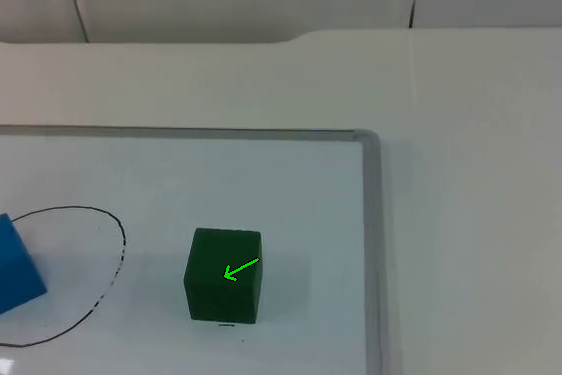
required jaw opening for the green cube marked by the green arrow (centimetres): 5.2
